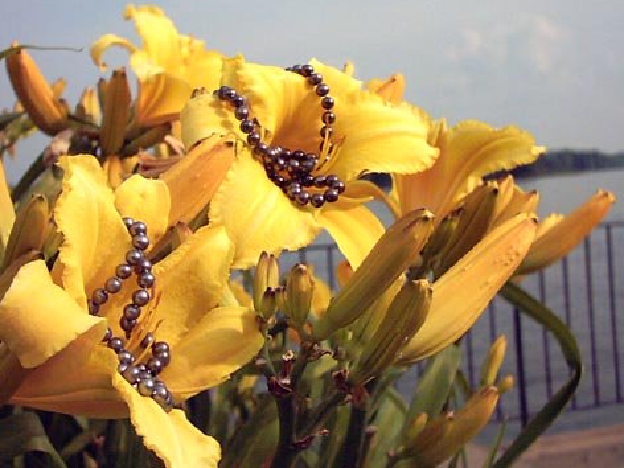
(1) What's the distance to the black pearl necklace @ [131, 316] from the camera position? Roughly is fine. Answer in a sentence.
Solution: The photo places the black pearl necklace @ [131, 316] at a depth of 551 millimetres.
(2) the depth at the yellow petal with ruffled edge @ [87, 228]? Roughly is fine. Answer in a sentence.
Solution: In this image, the depth of the yellow petal with ruffled edge @ [87, 228] is roughly 531 millimetres.
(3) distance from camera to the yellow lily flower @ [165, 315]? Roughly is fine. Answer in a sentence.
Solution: The z-distance from the camera to the yellow lily flower @ [165, 315] is 564 millimetres.
